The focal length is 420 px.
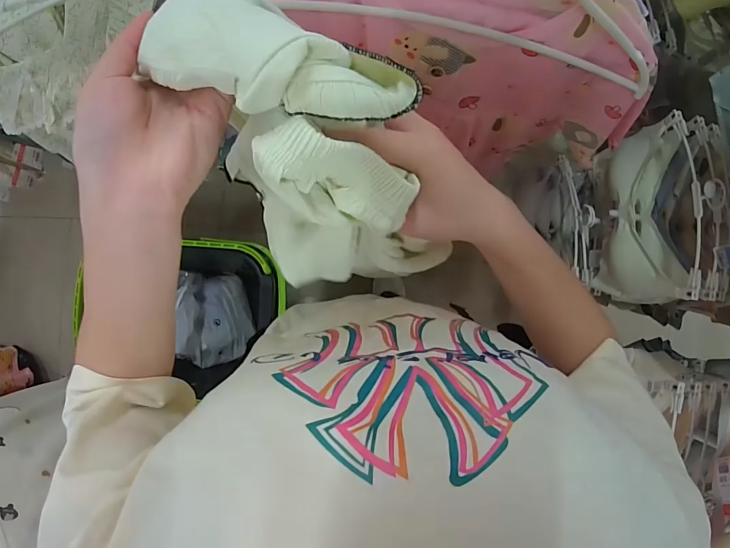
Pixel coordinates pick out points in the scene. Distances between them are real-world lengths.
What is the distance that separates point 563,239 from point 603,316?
2.235 feet

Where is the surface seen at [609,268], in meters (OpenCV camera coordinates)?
(0.444, -0.019, 0.657)

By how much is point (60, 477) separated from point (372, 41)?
42.2cm

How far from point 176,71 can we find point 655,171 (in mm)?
730

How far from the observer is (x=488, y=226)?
26.7 centimetres

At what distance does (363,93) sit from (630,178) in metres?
0.640

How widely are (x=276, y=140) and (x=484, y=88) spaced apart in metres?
0.318

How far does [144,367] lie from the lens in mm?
229

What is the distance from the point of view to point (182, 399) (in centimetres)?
28.5

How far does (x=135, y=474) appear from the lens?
0.178 meters

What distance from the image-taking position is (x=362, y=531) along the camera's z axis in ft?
0.510

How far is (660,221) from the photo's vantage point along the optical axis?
0.624 metres

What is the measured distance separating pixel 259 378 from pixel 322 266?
0.084 metres

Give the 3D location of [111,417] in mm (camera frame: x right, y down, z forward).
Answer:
(-160, 91, 218)

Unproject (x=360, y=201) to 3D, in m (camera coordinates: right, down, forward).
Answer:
(-0.002, -0.035, 0.201)

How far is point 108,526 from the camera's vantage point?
5.62 inches

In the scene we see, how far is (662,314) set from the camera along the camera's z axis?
37.06 inches

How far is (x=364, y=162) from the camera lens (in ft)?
0.614

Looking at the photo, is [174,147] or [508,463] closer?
[174,147]
